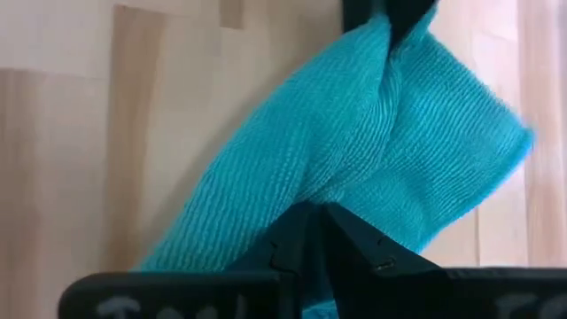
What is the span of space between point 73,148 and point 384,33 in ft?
0.406

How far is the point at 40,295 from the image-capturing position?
0.262ft

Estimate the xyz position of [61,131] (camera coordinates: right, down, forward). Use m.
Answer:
(-0.065, -0.008, 0.083)

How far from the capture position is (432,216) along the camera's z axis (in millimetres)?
128

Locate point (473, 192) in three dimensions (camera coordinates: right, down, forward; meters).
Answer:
(0.090, 0.015, 0.136)

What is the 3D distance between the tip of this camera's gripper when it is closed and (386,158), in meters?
0.040

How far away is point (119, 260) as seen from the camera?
88 millimetres

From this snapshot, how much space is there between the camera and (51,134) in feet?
0.268

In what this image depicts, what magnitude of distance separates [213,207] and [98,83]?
52mm

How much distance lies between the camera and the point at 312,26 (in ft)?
0.380

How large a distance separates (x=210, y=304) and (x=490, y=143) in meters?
0.154

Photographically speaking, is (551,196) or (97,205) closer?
(97,205)

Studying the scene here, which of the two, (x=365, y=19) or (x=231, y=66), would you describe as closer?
(x=231, y=66)

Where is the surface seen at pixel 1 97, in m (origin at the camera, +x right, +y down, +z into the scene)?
(-0.077, -0.017, 0.077)

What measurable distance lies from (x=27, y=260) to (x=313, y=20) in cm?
12.4

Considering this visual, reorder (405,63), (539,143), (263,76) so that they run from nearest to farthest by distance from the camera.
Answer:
(263,76), (405,63), (539,143)

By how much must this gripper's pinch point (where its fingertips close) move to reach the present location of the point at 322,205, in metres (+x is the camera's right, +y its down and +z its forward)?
(0.003, -0.002, -0.004)

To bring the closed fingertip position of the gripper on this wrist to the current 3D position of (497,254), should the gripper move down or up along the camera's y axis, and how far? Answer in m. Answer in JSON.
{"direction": "down", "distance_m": 0.031}

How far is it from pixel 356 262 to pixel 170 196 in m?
0.061

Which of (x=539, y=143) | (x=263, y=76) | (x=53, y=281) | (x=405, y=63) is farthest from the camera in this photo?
(x=539, y=143)

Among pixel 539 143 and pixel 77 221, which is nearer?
pixel 77 221

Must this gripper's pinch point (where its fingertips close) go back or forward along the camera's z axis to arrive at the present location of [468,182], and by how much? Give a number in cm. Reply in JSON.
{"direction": "forward", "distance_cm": 2.6}

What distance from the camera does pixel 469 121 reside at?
13.7cm

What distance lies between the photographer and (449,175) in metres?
0.131

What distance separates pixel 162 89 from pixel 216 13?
1.31 inches

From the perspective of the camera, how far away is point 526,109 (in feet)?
0.532

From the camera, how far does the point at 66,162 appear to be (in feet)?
0.272
